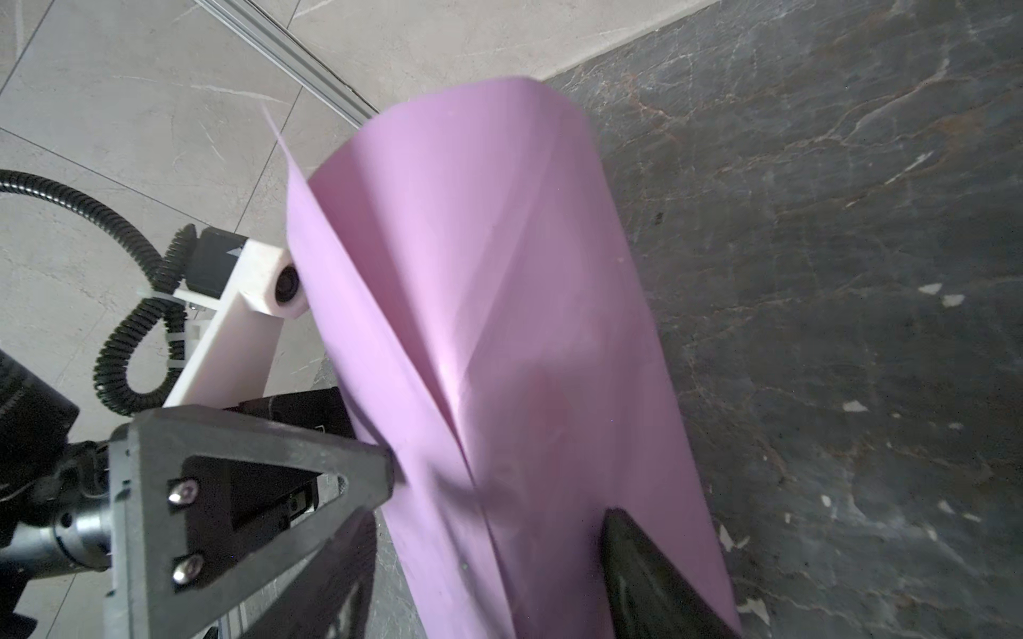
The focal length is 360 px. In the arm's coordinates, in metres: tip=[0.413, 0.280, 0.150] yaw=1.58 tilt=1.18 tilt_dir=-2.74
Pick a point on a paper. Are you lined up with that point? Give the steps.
Paper: at (460, 249)
Going straight down, the gripper lands at: (670, 538)
Offset right in the image: about 0.025 m, after correcting for the viewing angle (in raw pixels, the point is left of the landing spot)
Offset up in the image: about 0.050 m
Image right, in the arm's axes = (cos(yaw), sin(yaw)) = (cos(1.58), sin(1.58)) = (-0.009, 1.000)
Image up, in the arm's axes = (-sin(yaw), cos(yaw)) = (-1.000, -0.009)
Move = offset right * image right + offset up * image up = 0.025 * (-0.009, 1.000) + 0.050 * (-1.000, -0.009) = (-0.050, 0.025) m
Target = tip + move = (0.413, 0.280) + (-0.050, 0.025) = (0.363, 0.305) m
Length of the move = sqrt((-0.050)^2 + 0.025^2) = 0.056 m
Lined up (within 0.02 m)? 0.056 >= 0.02, so no
